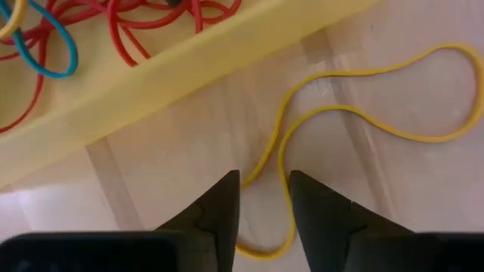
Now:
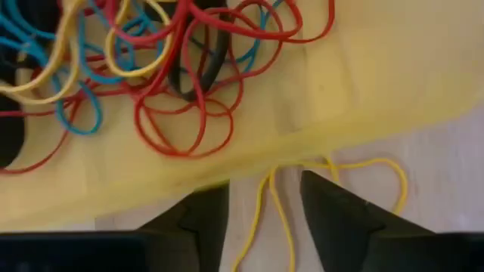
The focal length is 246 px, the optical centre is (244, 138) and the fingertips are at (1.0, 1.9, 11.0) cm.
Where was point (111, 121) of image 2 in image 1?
[90, 57]
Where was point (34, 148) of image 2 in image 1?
[7, 104]
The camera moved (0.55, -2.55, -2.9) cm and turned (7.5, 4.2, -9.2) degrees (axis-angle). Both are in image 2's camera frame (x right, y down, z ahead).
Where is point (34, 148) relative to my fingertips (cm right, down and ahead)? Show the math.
Same point in image 1: (7, 104)
Lens distortion: small
Corrected for the turn = (7, 104) rotated by (-7.5, -4.2, 9.2) degrees = (-18, 94)
Shift in y = 94 − 148 = -54 px
Pixels from centre = 94 − 138 = -44 px
Depth = (focal length × move down − pixels from centre × move ahead) ÷ shift = (246 × (-2.55) − (-44) × (-2.9)) ÷ (-54) = (-627.3 − 127.6) ÷ (-54) = -754.9 ÷ (-54) = 14.0 cm
Right of the camera ≈ -12.1 cm
Down from the camera ≈ 0.6 cm
Offset = (right, down, depth) − fingertips = (-12.1, 0.6, 14.0) − (1.0, 1.9, 11.0) = (-13.1, -1.3, 3.0) cm
Between the fingers? no
